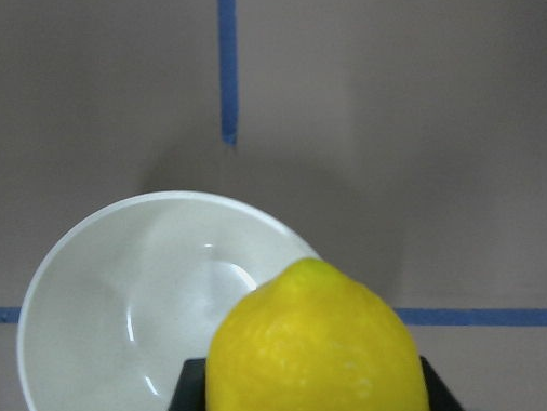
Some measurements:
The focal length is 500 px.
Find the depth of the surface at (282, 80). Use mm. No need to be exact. 271 millimetres.
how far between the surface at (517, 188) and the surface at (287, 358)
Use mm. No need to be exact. 197 millimetres.
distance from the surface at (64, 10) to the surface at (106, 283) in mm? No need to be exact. 152 millimetres.
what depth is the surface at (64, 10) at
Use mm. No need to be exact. 274 millimetres.
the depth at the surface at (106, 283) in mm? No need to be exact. 267 millimetres.
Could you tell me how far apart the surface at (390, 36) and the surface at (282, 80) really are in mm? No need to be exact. 61 millimetres.
